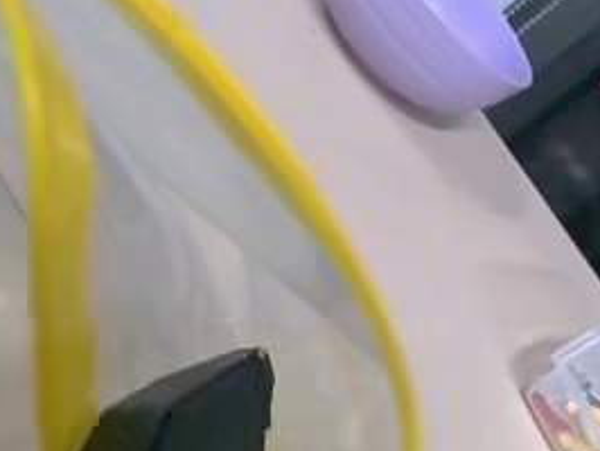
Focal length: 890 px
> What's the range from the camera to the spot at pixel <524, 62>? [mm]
Approximately 489 millimeters
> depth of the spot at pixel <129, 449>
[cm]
Approximately 7.5 centimeters
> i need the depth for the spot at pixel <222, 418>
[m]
Approximately 0.092 meters
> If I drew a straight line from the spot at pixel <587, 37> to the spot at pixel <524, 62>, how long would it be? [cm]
Approximately 26.3 centimeters
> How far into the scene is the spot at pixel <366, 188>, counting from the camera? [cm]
Approximately 38.6 centimeters
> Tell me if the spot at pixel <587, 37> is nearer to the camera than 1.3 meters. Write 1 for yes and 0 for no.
1
